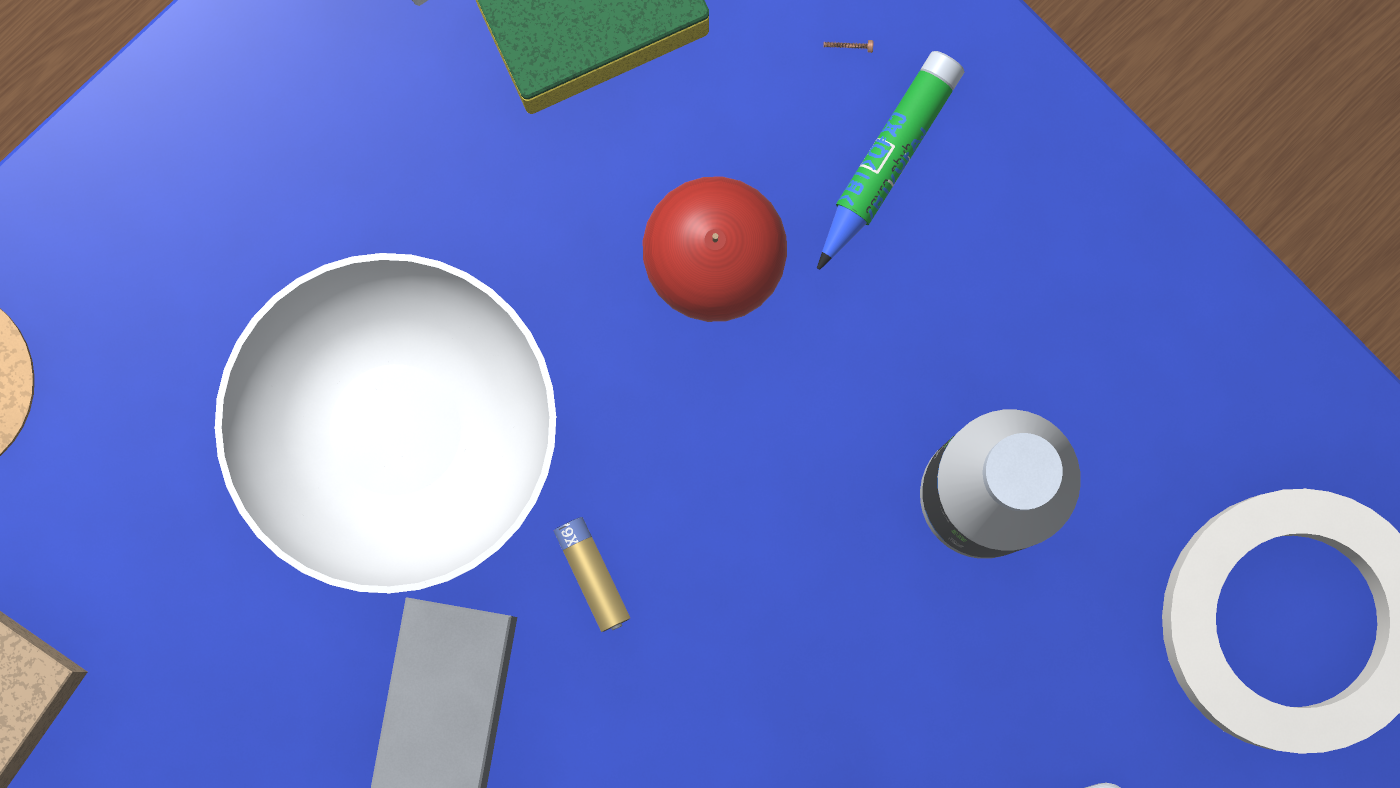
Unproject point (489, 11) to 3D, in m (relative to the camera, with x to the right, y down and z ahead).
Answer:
(-0.092, -0.168, 1.271)

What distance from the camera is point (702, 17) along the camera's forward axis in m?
1.271

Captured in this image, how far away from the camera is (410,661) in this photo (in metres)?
1.243

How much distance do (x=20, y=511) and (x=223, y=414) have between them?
11.3 centimetres

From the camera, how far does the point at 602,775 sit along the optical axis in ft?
4.203

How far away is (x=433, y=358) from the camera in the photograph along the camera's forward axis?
4.243ft

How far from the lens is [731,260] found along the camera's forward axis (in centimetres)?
124.4

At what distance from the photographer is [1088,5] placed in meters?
2.088

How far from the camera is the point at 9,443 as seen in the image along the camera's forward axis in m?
1.290

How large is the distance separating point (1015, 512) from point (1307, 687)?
0.212 m

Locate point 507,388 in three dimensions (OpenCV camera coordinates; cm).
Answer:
(-8.5, -0.2, 128.2)

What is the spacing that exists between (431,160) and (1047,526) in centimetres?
33.4

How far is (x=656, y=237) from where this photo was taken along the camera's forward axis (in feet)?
4.115

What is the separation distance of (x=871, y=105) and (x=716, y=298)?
0.127 metres
